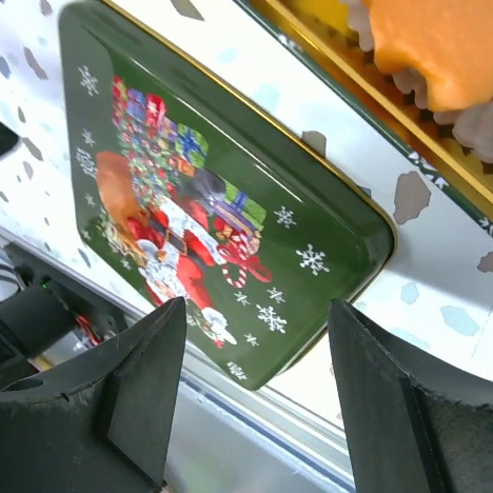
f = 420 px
Suppose we store range-from-camera for the orange cookie and the lid. Which gets the minimum of the two ranges, the orange cookie or the lid?
the orange cookie

Measuring x from the photo's centre, increasing to the right, is the orange cookie's horizontal error negative or positive?
positive

Sideways bump of the orange cookie with the gripper: leading edge is right or left, camera view?
right

If someone denied that the orange cookie is farther from the camera than the lid, would they be right or wrong?
right

